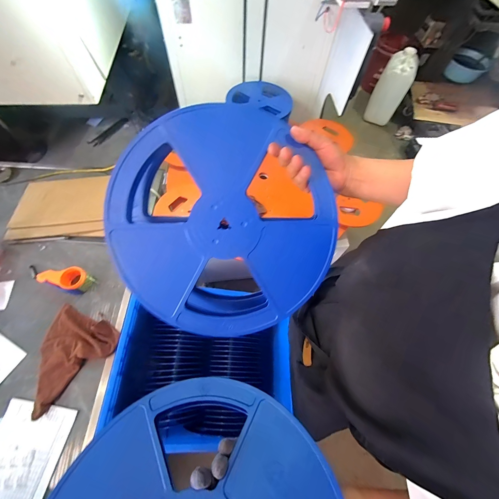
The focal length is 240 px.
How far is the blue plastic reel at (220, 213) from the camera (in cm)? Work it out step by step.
Edge pixels: (220, 103), (220, 337)
True size ≈ 35.8 cm
Size in the image = 337 - 103 = 234 px
Distance from the camera = focal length * true size / size in the image = 240 * 35.8 / 234 = 36.7 cm
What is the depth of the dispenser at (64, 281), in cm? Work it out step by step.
Edge pixels: (36, 273), (88, 289)
True size ≈ 19.3 cm
Size in the image = sqrt((88 - 36)^2 + (289 - 273)^2) = 54 px
Distance from the camera = focal length * true size / size in the image = 240 * 19.3 / 54 = 85.8 cm
